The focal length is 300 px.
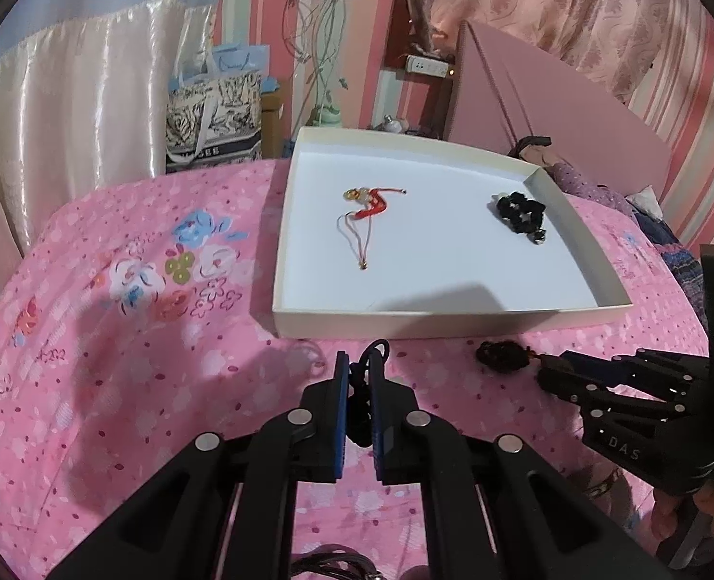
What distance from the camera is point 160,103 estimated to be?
12.73 inches

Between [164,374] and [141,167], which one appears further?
[141,167]

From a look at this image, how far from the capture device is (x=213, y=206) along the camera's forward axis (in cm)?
22.4

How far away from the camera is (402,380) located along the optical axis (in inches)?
6.92

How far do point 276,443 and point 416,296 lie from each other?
0.17m

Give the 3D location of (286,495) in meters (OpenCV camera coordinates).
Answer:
(-0.014, 0.041, 0.048)

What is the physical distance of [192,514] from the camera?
1.51 inches

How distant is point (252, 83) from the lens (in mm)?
493

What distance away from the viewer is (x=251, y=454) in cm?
5.8

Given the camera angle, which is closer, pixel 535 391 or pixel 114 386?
pixel 114 386

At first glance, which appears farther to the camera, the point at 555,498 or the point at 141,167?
the point at 141,167

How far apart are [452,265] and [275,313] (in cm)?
15.3

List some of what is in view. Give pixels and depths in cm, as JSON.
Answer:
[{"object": "white tray", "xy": [309, 325], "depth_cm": 16.7}]

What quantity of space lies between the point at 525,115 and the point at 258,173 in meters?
1.09

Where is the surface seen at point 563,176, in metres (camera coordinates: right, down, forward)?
(0.738, -0.404, 0.818)

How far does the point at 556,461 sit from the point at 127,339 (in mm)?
298

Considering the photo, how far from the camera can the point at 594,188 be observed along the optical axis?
784 mm

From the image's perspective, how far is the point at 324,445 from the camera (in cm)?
6.6
